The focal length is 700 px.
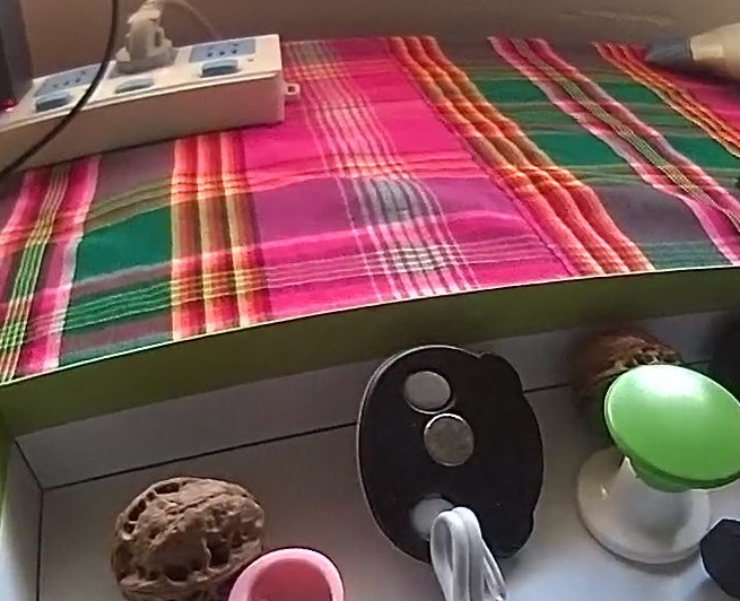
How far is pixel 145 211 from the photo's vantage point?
0.260 meters

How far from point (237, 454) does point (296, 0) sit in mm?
407

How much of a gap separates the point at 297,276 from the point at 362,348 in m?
0.071

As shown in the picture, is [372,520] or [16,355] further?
[16,355]

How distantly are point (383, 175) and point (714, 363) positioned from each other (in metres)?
0.149

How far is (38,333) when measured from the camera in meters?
0.205

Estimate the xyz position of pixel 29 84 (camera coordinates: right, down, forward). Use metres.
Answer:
(-0.183, -0.126, 0.334)

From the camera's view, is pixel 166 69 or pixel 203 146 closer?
pixel 203 146

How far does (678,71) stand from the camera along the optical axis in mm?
426

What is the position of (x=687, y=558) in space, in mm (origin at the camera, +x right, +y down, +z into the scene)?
(70, 55, 135)

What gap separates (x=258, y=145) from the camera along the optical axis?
30.2cm

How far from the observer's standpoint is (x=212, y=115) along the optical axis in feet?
1.031

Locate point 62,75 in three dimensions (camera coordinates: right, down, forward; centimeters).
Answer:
(-16.9, -13.2, 34.7)

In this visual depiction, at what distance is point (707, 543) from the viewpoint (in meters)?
0.128

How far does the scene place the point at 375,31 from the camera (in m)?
0.498

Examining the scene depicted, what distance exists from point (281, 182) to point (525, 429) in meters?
0.162

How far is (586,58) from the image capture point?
1.409ft

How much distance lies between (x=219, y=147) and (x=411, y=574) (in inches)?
8.73

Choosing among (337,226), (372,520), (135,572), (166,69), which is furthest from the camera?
(166,69)

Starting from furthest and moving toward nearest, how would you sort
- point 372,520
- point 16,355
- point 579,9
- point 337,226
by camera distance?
point 579,9, point 337,226, point 16,355, point 372,520

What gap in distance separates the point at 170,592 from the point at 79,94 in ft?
0.909

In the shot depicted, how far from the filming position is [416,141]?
0.306 meters

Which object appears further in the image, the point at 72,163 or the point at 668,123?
the point at 668,123
